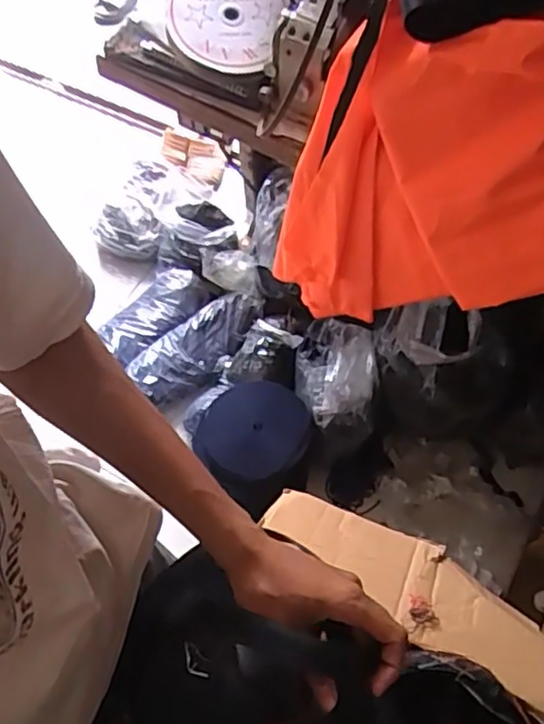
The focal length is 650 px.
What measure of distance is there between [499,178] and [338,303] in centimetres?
39.3

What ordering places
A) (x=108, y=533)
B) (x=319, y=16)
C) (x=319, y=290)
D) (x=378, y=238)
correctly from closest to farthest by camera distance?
1. (x=108, y=533)
2. (x=319, y=16)
3. (x=378, y=238)
4. (x=319, y=290)

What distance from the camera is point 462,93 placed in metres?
0.845

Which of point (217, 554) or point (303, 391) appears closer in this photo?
point (217, 554)

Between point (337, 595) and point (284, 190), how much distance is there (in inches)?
43.69

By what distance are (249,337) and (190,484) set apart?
1.117 metres

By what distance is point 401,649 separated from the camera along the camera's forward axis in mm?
437

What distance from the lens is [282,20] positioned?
98.8cm

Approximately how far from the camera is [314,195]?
106.1 centimetres

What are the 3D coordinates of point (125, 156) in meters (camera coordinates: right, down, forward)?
(-0.376, -0.516, 1.712)

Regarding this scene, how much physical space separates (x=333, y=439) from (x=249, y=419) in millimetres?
179

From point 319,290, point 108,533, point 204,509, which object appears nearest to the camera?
point 204,509

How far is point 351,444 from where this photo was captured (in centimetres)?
132.5

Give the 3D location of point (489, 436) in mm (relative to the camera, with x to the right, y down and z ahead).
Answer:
(460, 164, 1377)

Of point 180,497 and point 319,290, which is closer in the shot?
point 180,497

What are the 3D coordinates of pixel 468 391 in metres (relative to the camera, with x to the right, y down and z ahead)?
(0.384, 0.064, 1.285)

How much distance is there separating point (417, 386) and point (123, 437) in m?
0.909

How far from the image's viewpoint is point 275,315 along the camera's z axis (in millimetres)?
1567

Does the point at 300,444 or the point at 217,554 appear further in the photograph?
the point at 300,444

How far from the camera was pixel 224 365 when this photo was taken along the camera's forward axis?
155.4cm

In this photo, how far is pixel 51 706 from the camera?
1.536ft

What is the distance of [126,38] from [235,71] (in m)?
0.212

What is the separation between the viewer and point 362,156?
3.176 feet
